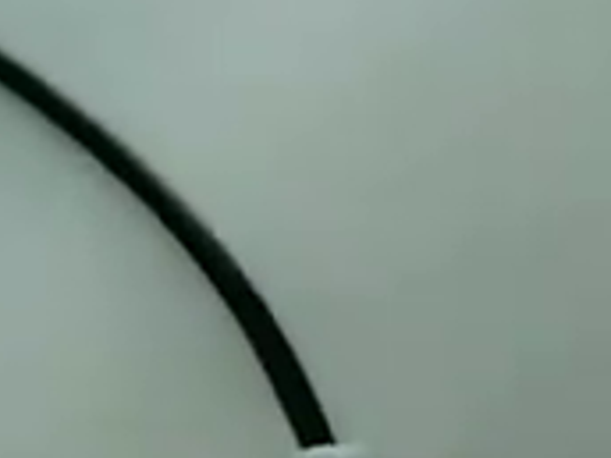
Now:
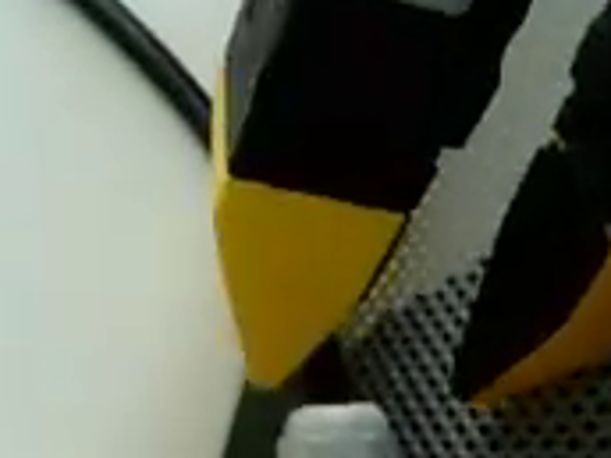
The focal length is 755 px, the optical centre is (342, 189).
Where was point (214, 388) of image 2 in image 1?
out of view
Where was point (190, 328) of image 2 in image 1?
out of view
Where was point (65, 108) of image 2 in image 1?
out of view
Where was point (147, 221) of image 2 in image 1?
out of view
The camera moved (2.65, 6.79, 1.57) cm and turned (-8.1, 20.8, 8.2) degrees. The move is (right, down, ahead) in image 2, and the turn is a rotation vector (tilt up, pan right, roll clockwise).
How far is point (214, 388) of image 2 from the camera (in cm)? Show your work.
Same point in image 1: out of view, so can't triangulate
Depth by eye: about 11.6 cm
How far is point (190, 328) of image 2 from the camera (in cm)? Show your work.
Same point in image 1: out of view, so can't triangulate
Depth by eye: about 11.8 cm
